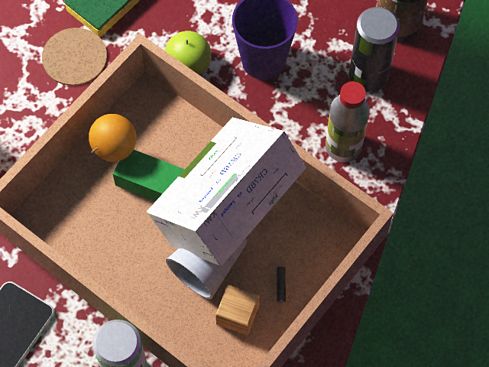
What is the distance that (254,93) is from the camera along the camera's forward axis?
163.2cm

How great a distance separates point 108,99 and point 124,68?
4.7 centimetres

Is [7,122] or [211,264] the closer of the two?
[211,264]

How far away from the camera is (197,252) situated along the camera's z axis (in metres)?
1.451

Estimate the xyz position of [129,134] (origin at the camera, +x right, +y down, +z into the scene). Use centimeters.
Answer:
(-14.1, -6.0, 151.6)

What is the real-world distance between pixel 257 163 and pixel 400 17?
1.048 ft

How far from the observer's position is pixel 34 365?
4.869ft

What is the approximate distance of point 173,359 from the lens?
4.698ft

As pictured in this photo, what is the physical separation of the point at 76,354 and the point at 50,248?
0.134 meters

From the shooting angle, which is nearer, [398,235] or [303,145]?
[303,145]

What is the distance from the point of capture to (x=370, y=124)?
5.297 feet

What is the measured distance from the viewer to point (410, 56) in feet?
5.431

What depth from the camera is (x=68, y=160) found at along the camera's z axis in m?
1.589

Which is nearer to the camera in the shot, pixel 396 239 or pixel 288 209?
pixel 288 209

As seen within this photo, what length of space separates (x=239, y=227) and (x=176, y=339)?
0.168 metres

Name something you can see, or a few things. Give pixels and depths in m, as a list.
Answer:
- can (374, 48): 1.525 m
- bottle (348, 123): 1.495 m

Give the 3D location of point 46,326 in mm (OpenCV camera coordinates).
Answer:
(-241, 174, 1500)

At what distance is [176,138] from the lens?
1.602 m
